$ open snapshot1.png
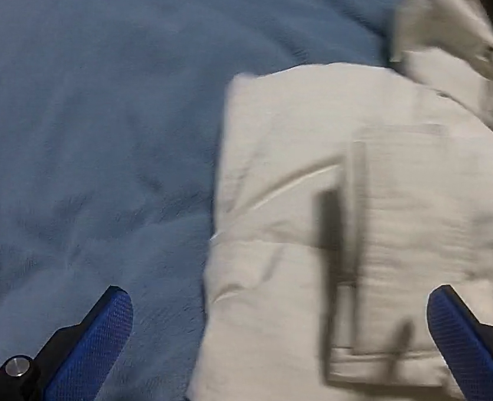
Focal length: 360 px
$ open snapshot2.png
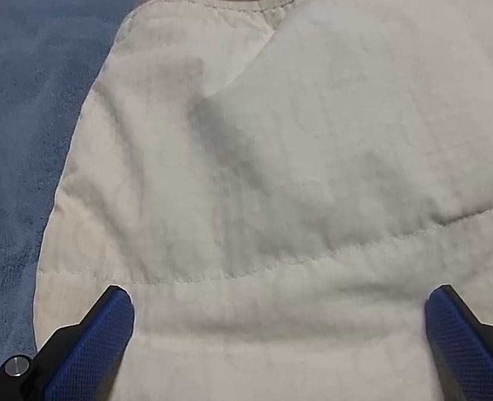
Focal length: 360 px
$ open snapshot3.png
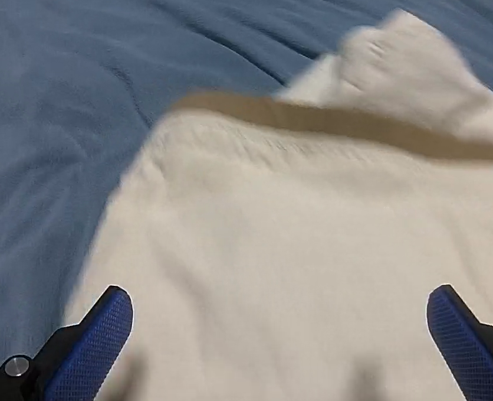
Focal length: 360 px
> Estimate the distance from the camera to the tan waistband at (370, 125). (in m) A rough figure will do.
about 0.25 m
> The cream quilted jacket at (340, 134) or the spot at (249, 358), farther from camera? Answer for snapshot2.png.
the cream quilted jacket at (340, 134)
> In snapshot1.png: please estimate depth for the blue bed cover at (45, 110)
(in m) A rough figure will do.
about 0.29 m
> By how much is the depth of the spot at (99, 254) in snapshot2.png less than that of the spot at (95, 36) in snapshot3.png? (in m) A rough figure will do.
0.24 m
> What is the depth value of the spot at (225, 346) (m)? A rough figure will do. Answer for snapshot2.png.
about 0.11 m
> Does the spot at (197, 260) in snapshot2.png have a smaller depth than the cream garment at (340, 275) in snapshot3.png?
yes
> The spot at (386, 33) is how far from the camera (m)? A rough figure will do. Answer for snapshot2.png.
about 0.15 m
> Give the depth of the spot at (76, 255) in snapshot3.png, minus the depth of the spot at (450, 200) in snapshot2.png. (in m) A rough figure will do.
0.12 m
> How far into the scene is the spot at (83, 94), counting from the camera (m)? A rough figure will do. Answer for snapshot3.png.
about 0.31 m
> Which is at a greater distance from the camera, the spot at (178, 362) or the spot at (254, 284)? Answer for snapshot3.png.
the spot at (254, 284)
